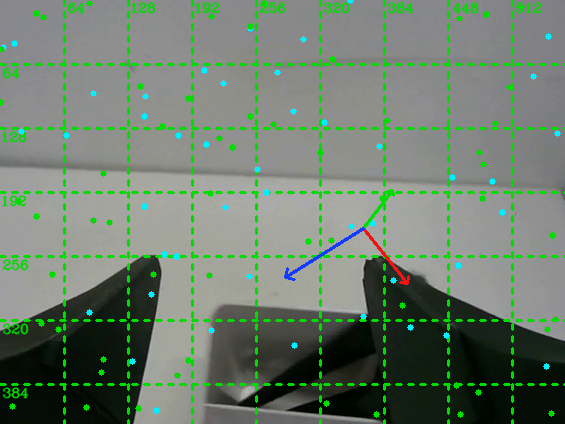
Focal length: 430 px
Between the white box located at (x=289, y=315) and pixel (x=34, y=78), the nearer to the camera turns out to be the white box located at (x=289, y=315).
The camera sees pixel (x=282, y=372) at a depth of 27 centimeters.
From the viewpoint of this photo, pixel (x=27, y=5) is 35 centimeters away.
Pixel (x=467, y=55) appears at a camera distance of 35 centimeters.
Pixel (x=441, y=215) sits 43 centimeters from the camera.
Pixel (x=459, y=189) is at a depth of 45 centimeters.
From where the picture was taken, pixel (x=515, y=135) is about 40 centimeters away.
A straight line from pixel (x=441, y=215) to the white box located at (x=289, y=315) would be 26 centimeters long.
